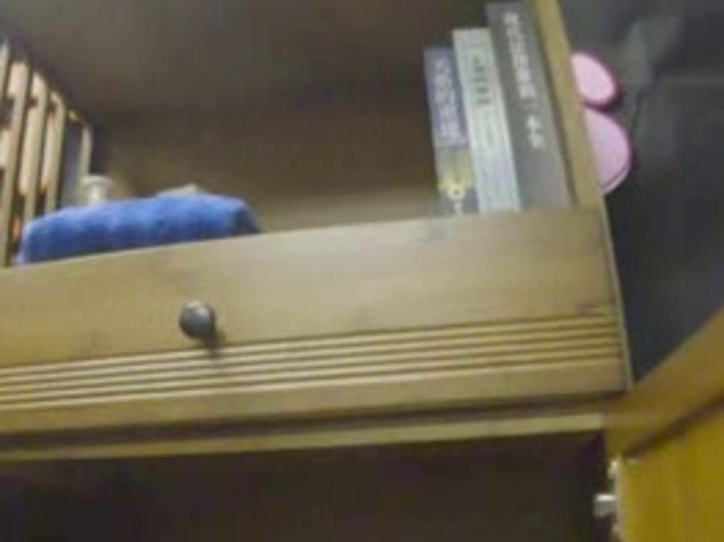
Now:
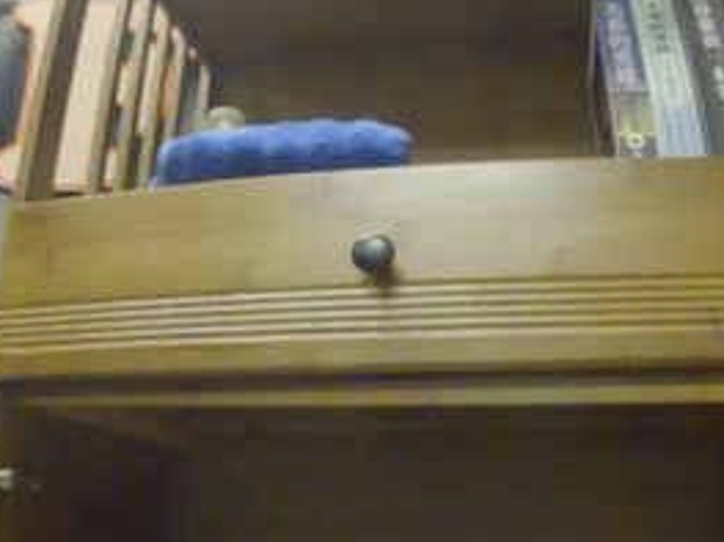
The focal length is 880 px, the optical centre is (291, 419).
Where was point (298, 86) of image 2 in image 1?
[172, 145]
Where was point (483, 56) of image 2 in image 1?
[346, 105]
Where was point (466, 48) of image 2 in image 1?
[324, 100]
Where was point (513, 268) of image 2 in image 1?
[323, 326]
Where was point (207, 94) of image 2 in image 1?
[88, 154]
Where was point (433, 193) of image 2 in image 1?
[254, 261]
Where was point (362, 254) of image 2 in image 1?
[188, 322]
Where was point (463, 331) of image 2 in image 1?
[283, 384]
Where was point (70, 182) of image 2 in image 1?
out of view
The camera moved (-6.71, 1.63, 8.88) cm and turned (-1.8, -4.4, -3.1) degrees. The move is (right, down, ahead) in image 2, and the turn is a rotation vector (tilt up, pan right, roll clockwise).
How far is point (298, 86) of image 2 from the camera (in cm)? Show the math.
Match in image 1: (172, 145)
Lens distortion: too large to triangulate
Depth by eye ≈ 110.3 cm
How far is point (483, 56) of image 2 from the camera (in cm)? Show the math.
Match in image 1: (346, 105)
Lens distortion: too large to triangulate
Depth by eye ≈ 103.6 cm
